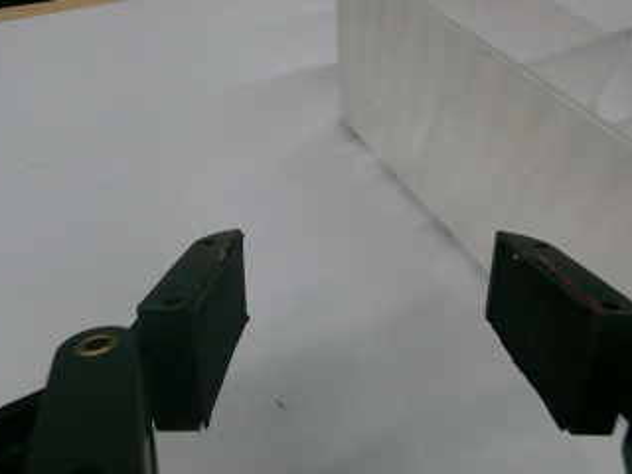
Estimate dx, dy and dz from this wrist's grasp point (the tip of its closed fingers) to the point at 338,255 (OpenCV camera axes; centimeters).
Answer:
(-0.2, 0.2, 8.9)

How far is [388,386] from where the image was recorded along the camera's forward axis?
0.163 metres

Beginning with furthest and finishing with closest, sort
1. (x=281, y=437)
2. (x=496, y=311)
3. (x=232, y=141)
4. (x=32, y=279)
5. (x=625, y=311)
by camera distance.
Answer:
(x=232, y=141) > (x=32, y=279) > (x=281, y=437) > (x=496, y=311) > (x=625, y=311)

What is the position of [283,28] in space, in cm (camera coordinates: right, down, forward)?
(-2.6, -16.4, 33.6)

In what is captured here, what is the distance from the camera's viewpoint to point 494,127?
0.488ft

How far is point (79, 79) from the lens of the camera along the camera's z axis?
11.29 inches

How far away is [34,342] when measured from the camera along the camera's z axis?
17.1cm

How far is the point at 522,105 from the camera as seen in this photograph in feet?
0.437

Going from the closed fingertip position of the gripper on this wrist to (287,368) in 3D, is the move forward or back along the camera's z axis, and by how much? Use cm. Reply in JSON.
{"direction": "forward", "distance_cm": 5.4}

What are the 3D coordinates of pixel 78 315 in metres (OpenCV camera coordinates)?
(-0.099, 0.033, 0.179)

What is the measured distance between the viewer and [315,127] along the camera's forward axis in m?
0.260

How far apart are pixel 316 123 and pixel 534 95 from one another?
0.152 metres

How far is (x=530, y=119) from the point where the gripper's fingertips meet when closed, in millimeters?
73

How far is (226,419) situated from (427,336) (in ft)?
0.279

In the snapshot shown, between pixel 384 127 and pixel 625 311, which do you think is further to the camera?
pixel 384 127

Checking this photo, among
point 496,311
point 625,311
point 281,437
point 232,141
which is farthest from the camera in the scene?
point 232,141

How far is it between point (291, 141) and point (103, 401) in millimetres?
210

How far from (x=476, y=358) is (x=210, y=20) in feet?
1.042

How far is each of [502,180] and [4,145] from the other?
10.34 inches

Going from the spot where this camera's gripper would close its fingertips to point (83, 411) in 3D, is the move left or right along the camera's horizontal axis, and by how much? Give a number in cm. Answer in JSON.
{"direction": "left", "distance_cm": 4.2}

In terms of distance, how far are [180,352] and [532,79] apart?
0.404 feet

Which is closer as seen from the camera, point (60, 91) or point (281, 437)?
point (281, 437)

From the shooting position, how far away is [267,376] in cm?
16.5

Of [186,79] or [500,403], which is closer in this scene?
[500,403]

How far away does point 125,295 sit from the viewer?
0.608 feet

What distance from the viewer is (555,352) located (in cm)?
7.8

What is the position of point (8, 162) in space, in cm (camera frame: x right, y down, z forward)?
(-16.8, -4.1, 23.6)
